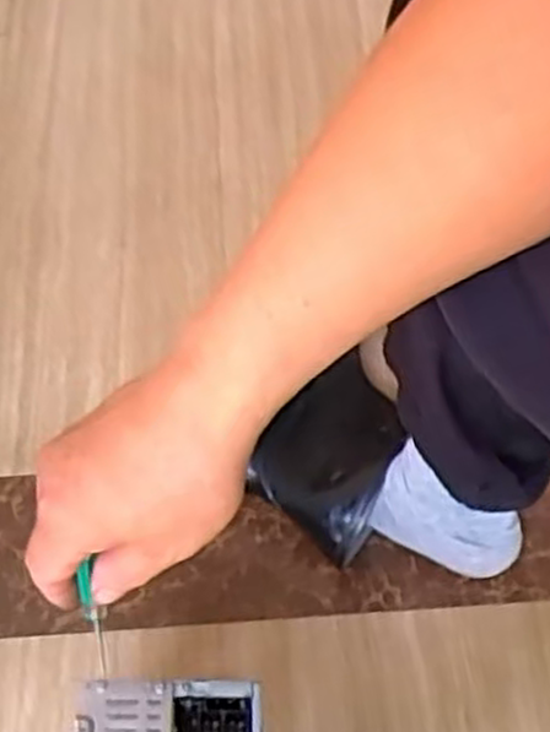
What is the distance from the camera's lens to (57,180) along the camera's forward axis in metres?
0.98

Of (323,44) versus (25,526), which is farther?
(323,44)

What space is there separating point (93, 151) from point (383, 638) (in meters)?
0.58

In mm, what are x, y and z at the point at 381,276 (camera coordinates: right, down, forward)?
(37, -30, 337)

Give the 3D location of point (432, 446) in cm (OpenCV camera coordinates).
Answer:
(10.5, 5.6, 62.1)

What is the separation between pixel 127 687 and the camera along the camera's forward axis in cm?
49.1

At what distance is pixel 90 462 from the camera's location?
1.205 ft

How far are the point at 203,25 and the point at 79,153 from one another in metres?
0.31

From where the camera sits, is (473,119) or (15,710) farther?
(15,710)

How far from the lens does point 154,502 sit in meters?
0.36

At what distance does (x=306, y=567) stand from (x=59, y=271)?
0.40 m

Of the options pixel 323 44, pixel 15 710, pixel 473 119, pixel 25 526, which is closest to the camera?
pixel 473 119

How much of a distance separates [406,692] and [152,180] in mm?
594

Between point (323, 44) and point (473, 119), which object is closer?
point (473, 119)

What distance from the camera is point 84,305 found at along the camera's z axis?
3.002 feet

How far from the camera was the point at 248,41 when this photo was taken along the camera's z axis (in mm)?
1222

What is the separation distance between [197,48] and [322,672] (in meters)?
0.82

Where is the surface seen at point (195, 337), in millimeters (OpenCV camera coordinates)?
(-31, -10, 369)

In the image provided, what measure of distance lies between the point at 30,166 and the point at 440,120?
770 mm

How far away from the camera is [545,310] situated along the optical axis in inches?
15.09

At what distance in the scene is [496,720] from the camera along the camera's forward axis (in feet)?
2.17

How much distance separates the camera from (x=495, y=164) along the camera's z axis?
0.31 m

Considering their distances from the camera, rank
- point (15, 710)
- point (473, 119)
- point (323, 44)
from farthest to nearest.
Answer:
1. point (323, 44)
2. point (15, 710)
3. point (473, 119)
